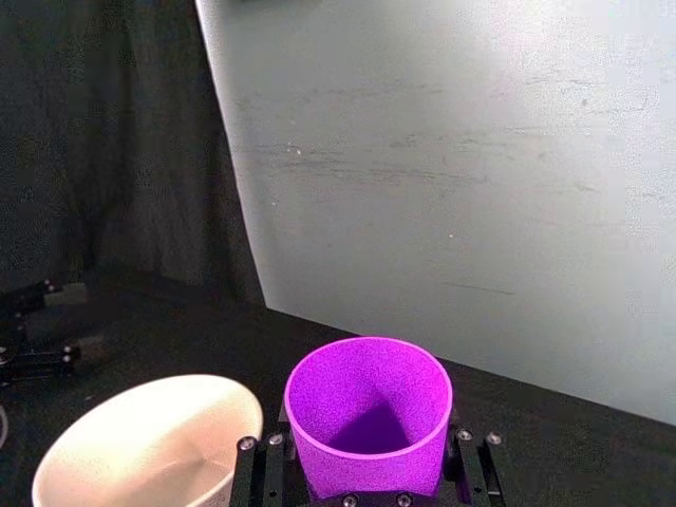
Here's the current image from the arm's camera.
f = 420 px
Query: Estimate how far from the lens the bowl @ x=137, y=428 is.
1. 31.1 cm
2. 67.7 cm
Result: 1
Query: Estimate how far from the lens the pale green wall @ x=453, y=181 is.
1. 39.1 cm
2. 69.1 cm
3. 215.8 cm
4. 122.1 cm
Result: 2
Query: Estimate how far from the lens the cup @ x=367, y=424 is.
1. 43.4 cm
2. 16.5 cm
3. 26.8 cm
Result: 2
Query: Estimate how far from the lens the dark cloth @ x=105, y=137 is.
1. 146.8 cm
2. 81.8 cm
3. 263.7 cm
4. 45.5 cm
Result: 2
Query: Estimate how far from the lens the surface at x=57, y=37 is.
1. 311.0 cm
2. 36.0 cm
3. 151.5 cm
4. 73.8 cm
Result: 4
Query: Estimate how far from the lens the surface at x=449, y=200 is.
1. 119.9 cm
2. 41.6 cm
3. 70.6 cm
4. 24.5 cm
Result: 3
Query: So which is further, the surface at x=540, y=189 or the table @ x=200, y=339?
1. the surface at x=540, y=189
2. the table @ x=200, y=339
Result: 1
